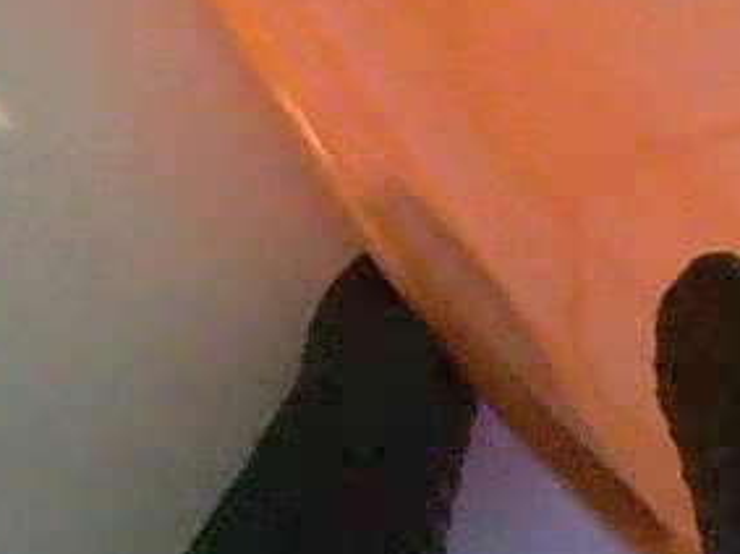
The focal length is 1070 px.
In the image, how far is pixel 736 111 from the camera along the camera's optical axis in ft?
0.645

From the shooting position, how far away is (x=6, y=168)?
95 mm

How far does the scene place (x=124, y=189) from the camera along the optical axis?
0.100 m

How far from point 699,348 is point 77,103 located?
0.199ft

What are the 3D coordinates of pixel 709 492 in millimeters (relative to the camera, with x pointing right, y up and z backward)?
(26, -17, -80)

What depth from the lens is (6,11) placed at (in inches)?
3.97

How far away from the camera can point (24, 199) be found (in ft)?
0.312

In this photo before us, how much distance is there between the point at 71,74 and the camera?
0.102m

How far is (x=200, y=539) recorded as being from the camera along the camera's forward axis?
0.223ft

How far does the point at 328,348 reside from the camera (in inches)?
3.33

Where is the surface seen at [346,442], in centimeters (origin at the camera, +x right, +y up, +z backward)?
(-0.1, -1.1, -7.2)

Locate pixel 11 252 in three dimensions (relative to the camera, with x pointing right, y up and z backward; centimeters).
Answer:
(-3.0, 0.2, -9.3)

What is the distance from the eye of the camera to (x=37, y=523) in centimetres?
8.3
